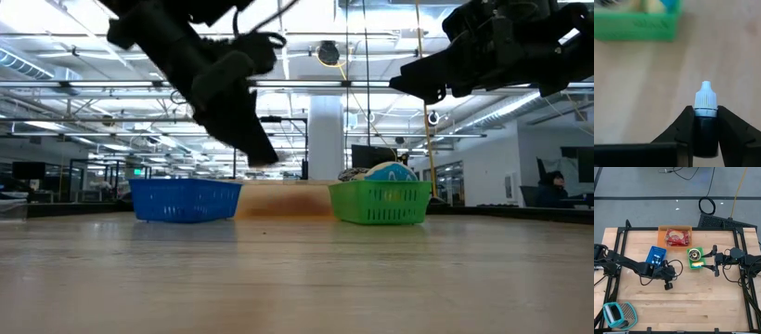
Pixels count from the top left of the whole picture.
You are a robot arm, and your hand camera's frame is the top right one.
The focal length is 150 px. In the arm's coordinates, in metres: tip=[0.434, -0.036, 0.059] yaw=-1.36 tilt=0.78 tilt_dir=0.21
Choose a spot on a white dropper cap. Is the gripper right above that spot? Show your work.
White dropper cap: pixel (705, 94)
Spot straight below the gripper: (704, 111)
Offset right in the picture ≈ 0.000 m
Offset up in the picture ≈ 0.006 m
Picture right, in the arm's axes = (cos(yaw), sin(yaw)) = (cos(-1.36), sin(-1.36)) = (0.209, -0.978)
Picture up, in the arm's axes = (-sin(yaw), cos(yaw)) = (0.978, 0.209)
Move = offset right × picture right + offset up × picture up = 0.000 × (0.209, -0.978) + 0.006 × (0.978, 0.209) = (0.006, 0.001) m
New position = tip + move = (0.434, -0.036) + (0.006, 0.001) = (0.440, -0.035) m
Distance to move = √(0.006² + 0.001²) = 0.006 m
Lined up (within 0.02 m)? 0.006 < 0.02, so yes
